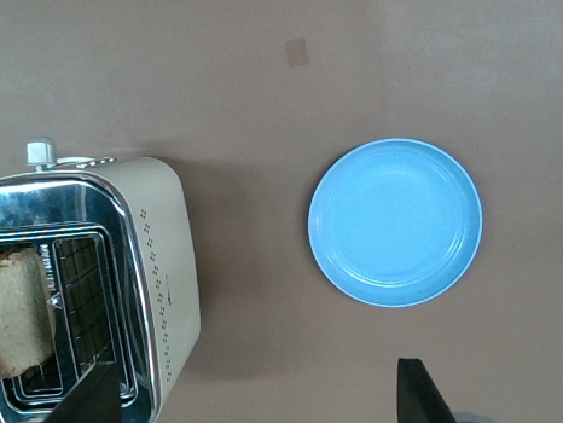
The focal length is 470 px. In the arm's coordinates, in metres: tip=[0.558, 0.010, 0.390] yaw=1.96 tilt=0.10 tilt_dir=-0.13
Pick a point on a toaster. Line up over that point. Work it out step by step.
Toaster: pixel (103, 220)
Going straight down, the gripper lands at: (298, 186)
Gap right in the picture ≈ -0.154 m
Gap up in the picture ≈ 0.005 m (measured in the arm's xy plane; from this camera angle, the point appears below the landing spot)
Picture right, in the arm's axes = (cos(yaw), sin(yaw)) = (cos(1.96), sin(1.96)) = (-0.379, 0.925)
Picture up, in the arm's axes = (-sin(yaw), cos(yaw)) = (-0.925, -0.379)
Move = gap right × picture right + gap up × picture up = -0.154 × (-0.379, 0.925) + 0.005 × (-0.925, -0.379) = (0.054, -0.144) m
Goal = tip + move = (0.558, 0.010) + (0.054, -0.144) = (0.612, -0.134) m
Distance to move = √(0.054² + (-0.144)²) = 0.154 m
Already lined up (within 0.02 m)? 0.154 ≥ 0.02, so no
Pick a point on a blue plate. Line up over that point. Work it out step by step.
Blue plate: pixel (396, 218)
Going straight down, the gripper lands at: (298, 186)
Gap right in the picture ≈ 0.114 m
Gap up in the picture ≈ -0.037 m
Picture right, in the arm's axes = (cos(yaw), sin(yaw)) = (cos(1.96), sin(1.96)) = (-0.379, 0.925)
Picture up, in the arm's axes = (-sin(yaw), cos(yaw)) = (-0.925, -0.379)
Move = gap right × picture right + gap up × picture up = 0.114 × (-0.379, 0.925) + (-0.037) × (-0.925, -0.379) = (-0.009, 0.119) m
Goal = tip + move = (0.558, 0.010) + (-0.009, 0.119) = (0.549, 0.129) m
Distance to move = √((-0.009)² + 0.119²) = 0.119 m
Already lined up (within 0.02 m)? 0.119 ≥ 0.02, so no
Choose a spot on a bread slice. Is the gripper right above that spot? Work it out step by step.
Bread slice: pixel (6, 314)
Going straight down, the gripper lands at: (298, 186)
Gap right in the picture ≈ -0.230 m
Gap up in the picture ≈ -0.067 m
Picture right, in the arm's axes = (cos(yaw), sin(yaw)) = (cos(1.96), sin(1.96)) = (-0.379, 0.925)
Picture up, in the arm's axes = (-sin(yaw), cos(yaw)) = (-0.925, -0.379)
Move = gap right × picture right + gap up × picture up = -0.230 × (-0.379, 0.925) + (-0.067) × (-0.925, -0.379) = (0.149, -0.187) m
Goal = tip + move = (0.558, 0.010) + (0.149, -0.187) = (0.707, -0.177) m
Distance to move = √(0.149² + (-0.187)²) = 0.239 m
Lined up (within 0.02 m)? 0.239 ≥ 0.02, so no
